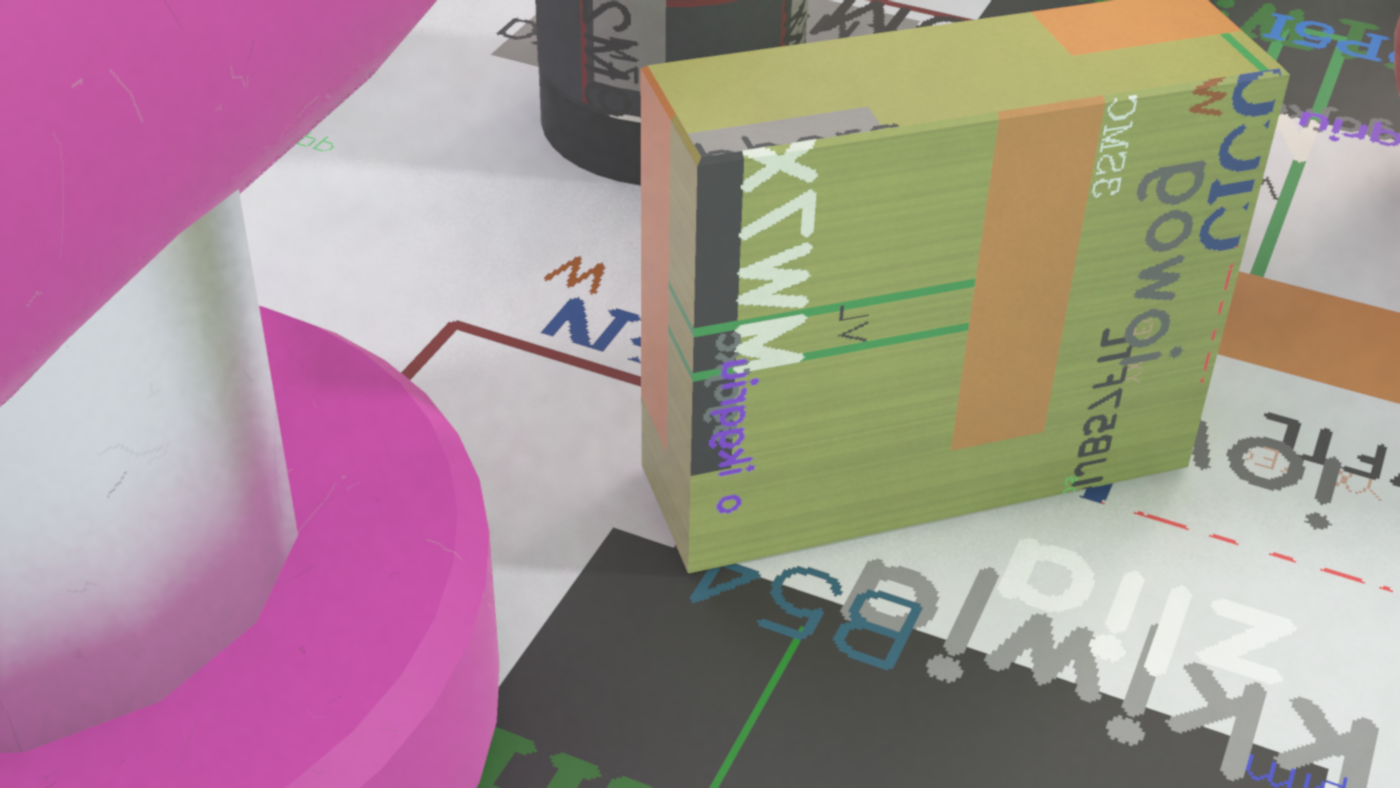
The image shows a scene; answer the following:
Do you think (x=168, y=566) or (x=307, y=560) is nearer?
(x=168, y=566)

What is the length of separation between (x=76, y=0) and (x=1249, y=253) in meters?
0.258

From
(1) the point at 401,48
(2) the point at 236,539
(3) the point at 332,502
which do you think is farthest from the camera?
(1) the point at 401,48

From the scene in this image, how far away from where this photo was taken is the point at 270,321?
0.272m

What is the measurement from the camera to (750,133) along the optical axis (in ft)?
0.782

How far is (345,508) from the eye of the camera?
241 millimetres

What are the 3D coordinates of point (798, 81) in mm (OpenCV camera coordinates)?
(14, -43, 249)

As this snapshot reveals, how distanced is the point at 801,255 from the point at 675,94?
0.028 meters

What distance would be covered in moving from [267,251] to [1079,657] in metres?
0.173

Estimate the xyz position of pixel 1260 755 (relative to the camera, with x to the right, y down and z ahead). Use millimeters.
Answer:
(80, 51, 256)

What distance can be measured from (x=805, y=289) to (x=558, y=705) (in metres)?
0.070

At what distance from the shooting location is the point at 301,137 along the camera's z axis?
0.216 meters

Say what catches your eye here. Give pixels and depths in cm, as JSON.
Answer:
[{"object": "box", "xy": [939, 266], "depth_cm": 25.7}]

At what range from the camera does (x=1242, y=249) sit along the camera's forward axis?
0.274 metres

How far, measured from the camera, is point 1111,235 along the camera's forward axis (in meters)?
0.264

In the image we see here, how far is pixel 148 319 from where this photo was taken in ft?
0.619

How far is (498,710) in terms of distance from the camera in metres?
0.260

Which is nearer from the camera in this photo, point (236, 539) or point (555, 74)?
point (236, 539)
